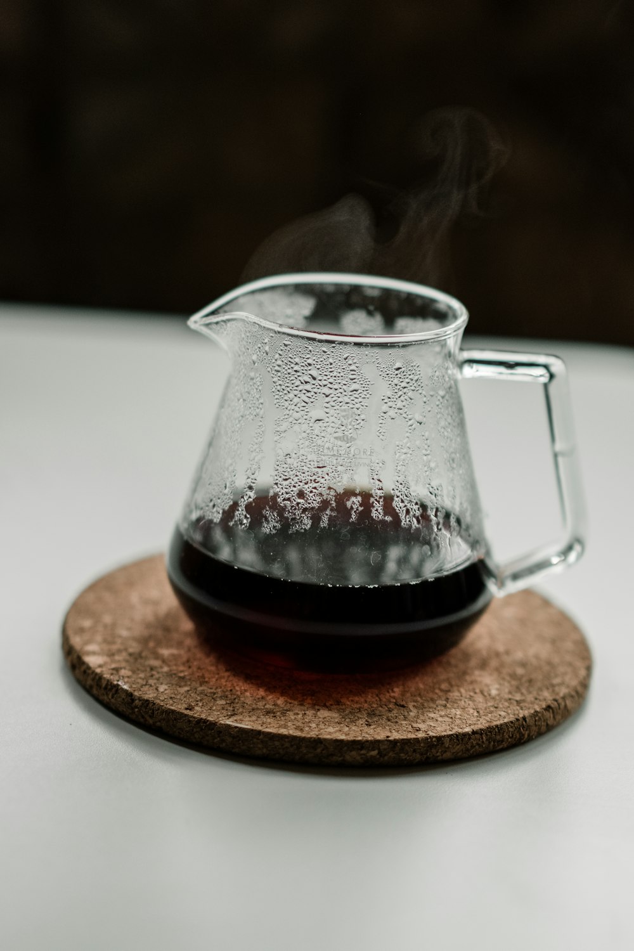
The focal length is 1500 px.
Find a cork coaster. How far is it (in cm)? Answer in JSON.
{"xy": [326, 707], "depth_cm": 48.5}
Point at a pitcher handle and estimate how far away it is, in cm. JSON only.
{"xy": [561, 458], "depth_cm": 53.1}
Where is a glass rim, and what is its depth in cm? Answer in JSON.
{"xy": [333, 279], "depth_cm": 55.1}
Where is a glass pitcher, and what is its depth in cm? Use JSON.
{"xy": [350, 475], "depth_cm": 48.8}
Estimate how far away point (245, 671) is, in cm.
50.4
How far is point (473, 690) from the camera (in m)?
0.509
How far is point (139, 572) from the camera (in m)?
0.581
